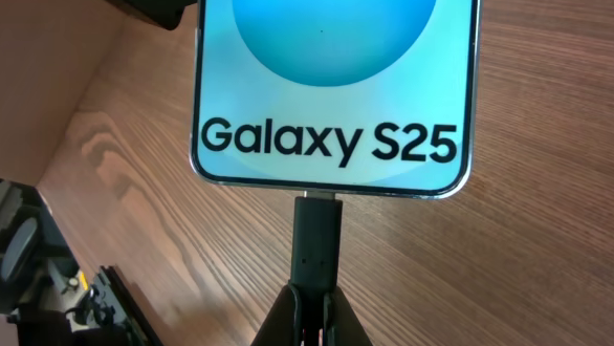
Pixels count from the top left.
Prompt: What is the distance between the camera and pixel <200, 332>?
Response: 16.2 inches

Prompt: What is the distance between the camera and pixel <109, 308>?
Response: 18.5 inches

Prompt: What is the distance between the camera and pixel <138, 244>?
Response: 20.4 inches

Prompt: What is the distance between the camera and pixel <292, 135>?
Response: 3.2 inches

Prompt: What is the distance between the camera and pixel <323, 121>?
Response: 3.2 inches

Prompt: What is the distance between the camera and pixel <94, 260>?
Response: 22.6 inches

